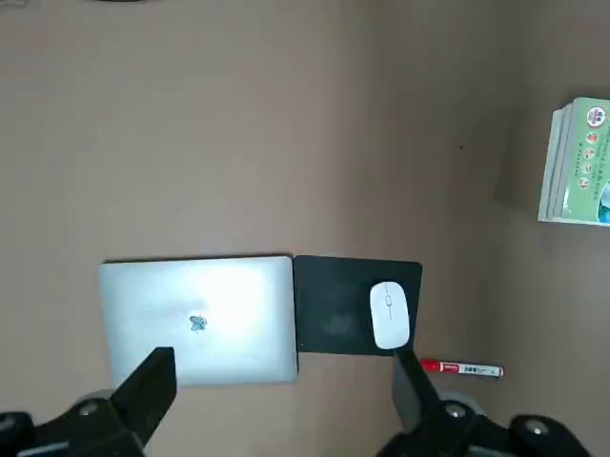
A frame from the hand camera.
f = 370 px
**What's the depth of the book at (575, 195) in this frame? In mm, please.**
The distance between the lens and the book at (575, 195) is 541 millimetres.

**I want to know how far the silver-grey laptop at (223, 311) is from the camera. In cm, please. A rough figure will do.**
The distance from the camera to the silver-grey laptop at (223, 311) is 59 centimetres.

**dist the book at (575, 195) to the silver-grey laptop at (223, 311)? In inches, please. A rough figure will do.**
The actual distance between the book at (575, 195) and the silver-grey laptop at (223, 311) is close to 22 inches.

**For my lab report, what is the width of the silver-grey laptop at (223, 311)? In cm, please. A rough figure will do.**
The width across the silver-grey laptop at (223, 311) works out to 21 centimetres.

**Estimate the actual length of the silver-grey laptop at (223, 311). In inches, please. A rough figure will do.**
Along its longest axis, the silver-grey laptop at (223, 311) measures 12 inches.

